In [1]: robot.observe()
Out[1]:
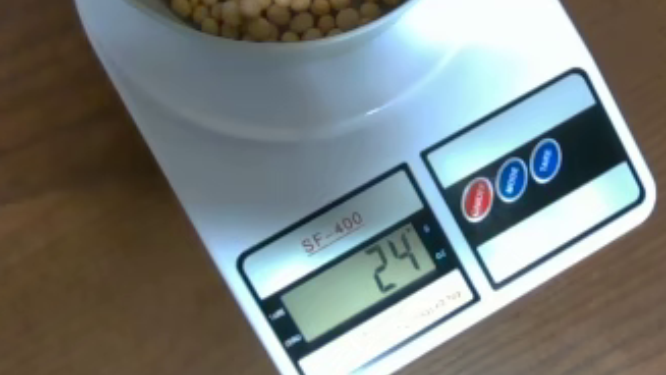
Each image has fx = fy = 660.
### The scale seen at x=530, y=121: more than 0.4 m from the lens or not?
nope

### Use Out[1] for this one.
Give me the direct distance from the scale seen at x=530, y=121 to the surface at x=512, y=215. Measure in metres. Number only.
0.034

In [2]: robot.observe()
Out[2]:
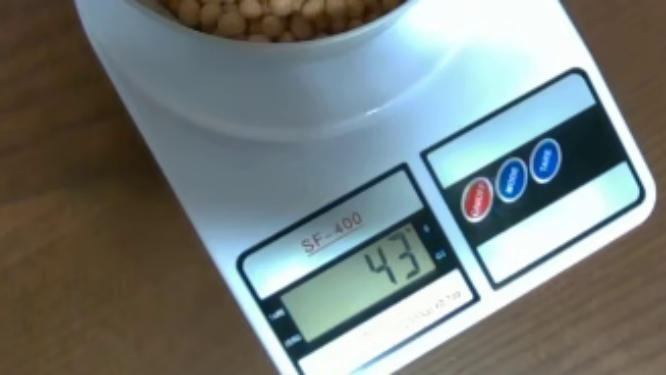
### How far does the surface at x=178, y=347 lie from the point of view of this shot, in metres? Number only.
0.243

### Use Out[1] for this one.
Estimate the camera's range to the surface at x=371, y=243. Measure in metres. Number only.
0.229

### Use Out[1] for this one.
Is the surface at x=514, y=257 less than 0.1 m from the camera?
nope

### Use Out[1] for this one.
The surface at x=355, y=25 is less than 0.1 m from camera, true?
nope

